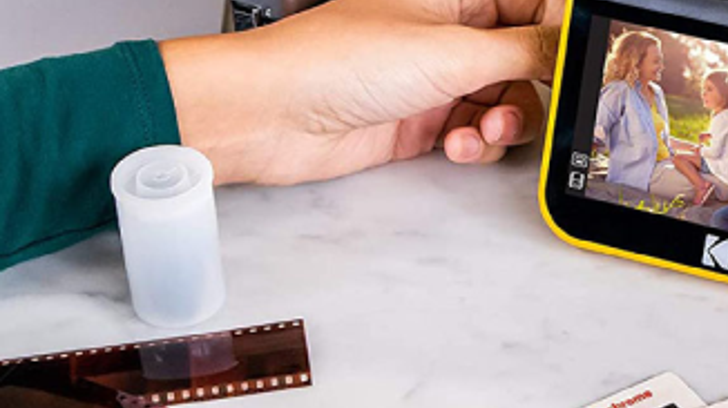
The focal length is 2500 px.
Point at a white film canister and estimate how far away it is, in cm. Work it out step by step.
Pixel: (170, 235)
Edges: (159, 146), (182, 326)
Size in the image = √((182 - 159)² + (326 - 146)²) = 181 px
Actual size ≈ 5.9 cm
Depth = focal length · actual size / size in the image = 2500 · 5.9 / 181 = 81.5 cm
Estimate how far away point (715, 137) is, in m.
0.83
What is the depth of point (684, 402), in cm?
79.8
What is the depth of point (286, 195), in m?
0.87
